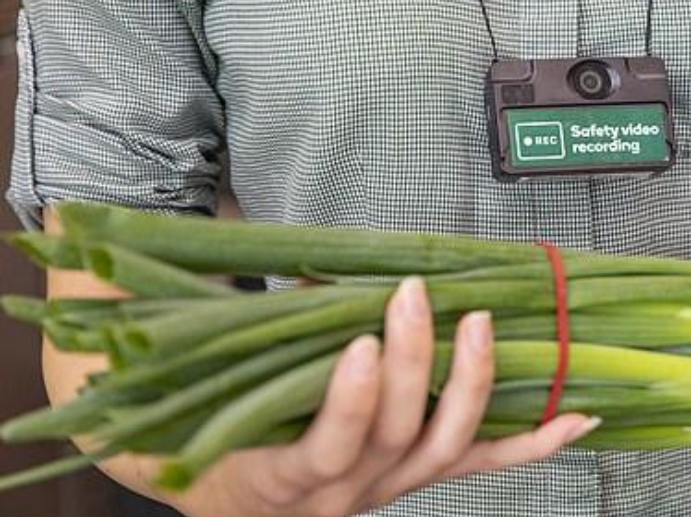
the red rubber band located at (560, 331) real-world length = 7 cm
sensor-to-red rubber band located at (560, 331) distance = 112 cm
